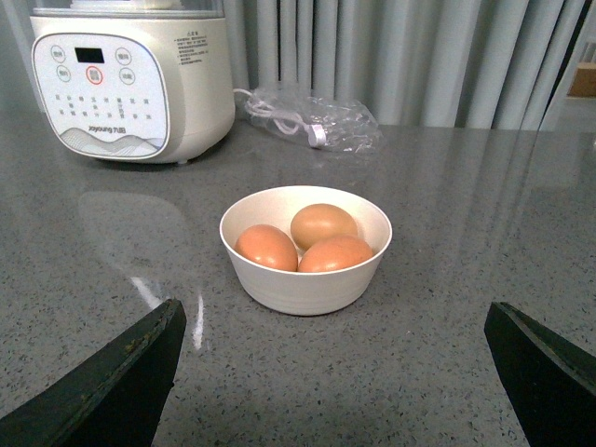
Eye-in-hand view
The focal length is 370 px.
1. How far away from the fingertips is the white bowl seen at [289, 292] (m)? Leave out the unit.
0.125
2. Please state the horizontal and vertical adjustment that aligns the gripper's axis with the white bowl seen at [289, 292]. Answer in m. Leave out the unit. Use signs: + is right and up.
[-0.014, -0.076]
